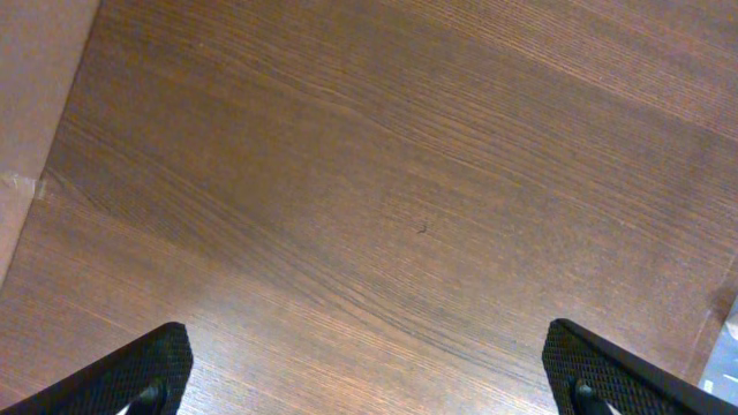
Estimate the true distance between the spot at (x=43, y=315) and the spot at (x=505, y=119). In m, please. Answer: Straight line: 0.478 meters.
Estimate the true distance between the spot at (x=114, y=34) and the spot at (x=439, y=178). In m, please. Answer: Straight line: 0.333 meters.
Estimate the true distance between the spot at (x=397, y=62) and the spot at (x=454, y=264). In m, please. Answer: Straight line: 0.189 meters.
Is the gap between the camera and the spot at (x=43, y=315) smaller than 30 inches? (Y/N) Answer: Y
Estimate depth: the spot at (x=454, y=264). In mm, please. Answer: I'd say 339 millimeters.
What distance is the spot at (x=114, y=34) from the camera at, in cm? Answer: About 34.9 centimeters.
